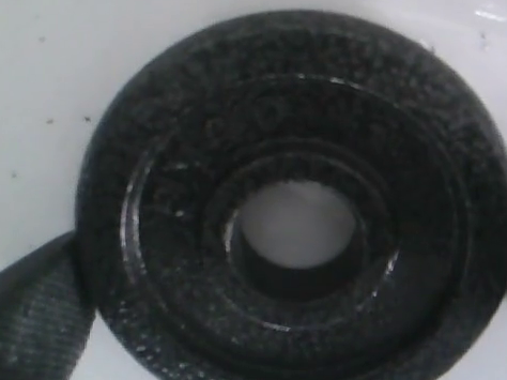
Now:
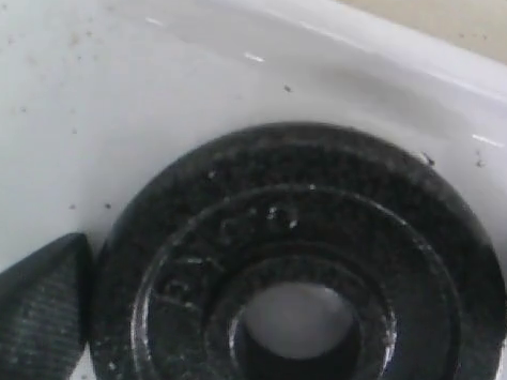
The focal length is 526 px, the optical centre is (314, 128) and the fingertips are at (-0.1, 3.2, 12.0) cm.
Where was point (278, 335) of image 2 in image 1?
[278, 245]
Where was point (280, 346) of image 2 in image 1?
[281, 256]
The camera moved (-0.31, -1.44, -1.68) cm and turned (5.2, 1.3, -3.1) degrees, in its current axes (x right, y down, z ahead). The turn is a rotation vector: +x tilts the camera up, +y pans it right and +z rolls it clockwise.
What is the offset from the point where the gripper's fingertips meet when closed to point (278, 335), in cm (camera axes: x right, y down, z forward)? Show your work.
In image 1: (278, 245)
Lens distortion: small
Without the rotation = (278, 245) rotated by (-5.2, -1.3, 3.1) degrees = (257, 294)
Shift in y = 294 − 335 = -41 px
Pixels from centre = 294 − 128 = 166 px
Depth = (focal length × move down − pixels from centre × move ahead) ÷ shift = (526 × (-1.44) − 166 × (-1.68)) ÷ (-41) = (-757.44 − (-278.88)) ÷ (-41) = -478.56 ÷ (-41) = 11.7 cm
Right of the camera = (x − centre x) × depth ÷ focal length = (278 − 314) × 11.7 ÷ 526 = -0.8 cm
Down from the camera = (y − centre y) × depth ÷ focal length = (335 − 128) × 11.7 ÷ 526 = 4.6 cm
From the fingertips = (right, down, depth) − fingertips = (-0.8, 4.6, 11.7) − (-0.1, 3.2, 12.0) = (-0.7, 1.4, -0.3) cm
Between the fingers? maybe
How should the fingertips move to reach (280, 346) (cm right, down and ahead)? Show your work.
In image 1: (281, 256)
Lens distortion: small
Without the rotation = (281, 256) rotated by (-5.2, -1.3, 3.1) degrees = (260, 306)
Shift in y = 306 − 346 = -40 px
Pixels from centre = 306 − 128 = 178 px
Depth = (focal length × move down − pixels from centre × move ahead) ÷ shift = (526 × (-1.44) − 178 × (-1.68)) ÷ (-40) = (-757.44 − (-299.04)) ÷ (-40) = -458.4 ÷ (-40) = 11.5 cm
Right of the camera = (x − centre x) × depth ÷ focal length = (280 − 314) × 11.5 ÷ 526 = -0.7 cm
Down from the camera = (y − centre y) × depth ÷ focal length = (346 − 128) × 11.5 ÷ 526 = 4.8 cm
From the fingertips = (right, down, depth) − fingertips = (-0.7, 4.8, 11.5) − (-0.1, 3.2, 12.0) = (-0.6, 1.6, -0.5) cm
Between the fingers? maybe
